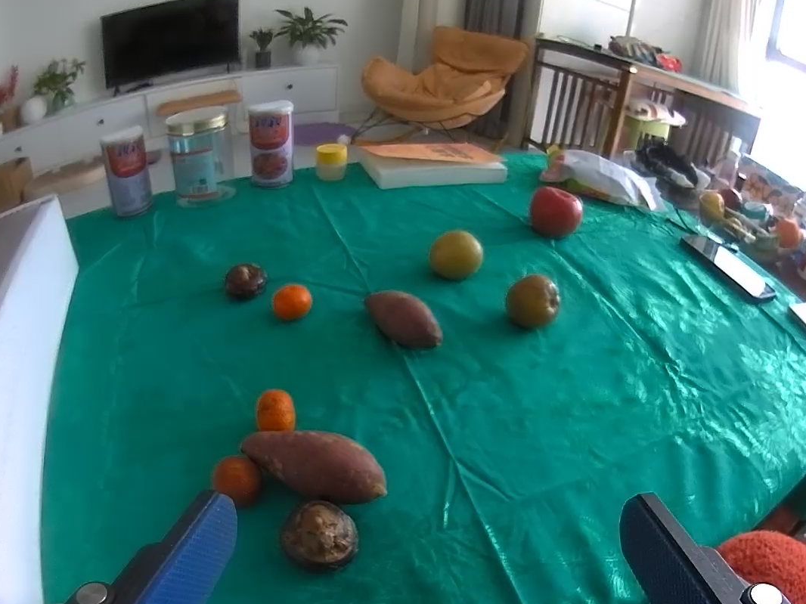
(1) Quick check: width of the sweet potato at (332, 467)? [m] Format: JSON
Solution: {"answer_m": 0.039}
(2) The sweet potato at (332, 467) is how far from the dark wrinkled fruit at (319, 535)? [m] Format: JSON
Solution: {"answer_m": 0.041}
